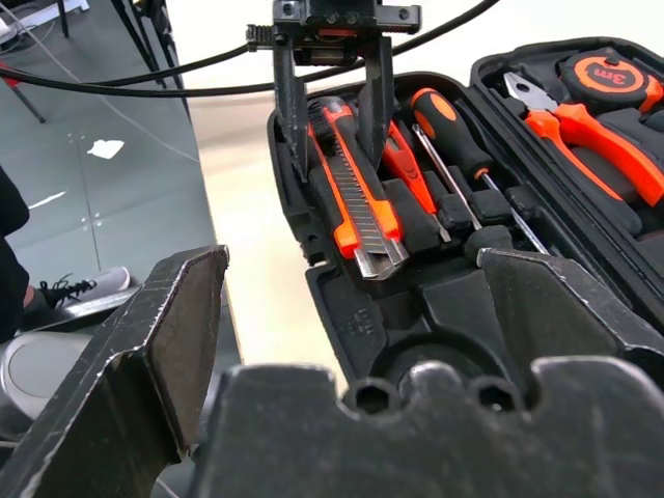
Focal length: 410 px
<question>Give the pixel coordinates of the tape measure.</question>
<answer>[607, 73]</answer>
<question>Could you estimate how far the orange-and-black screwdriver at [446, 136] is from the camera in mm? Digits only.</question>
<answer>263</answer>
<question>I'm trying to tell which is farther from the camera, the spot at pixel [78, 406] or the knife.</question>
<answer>knife</answer>
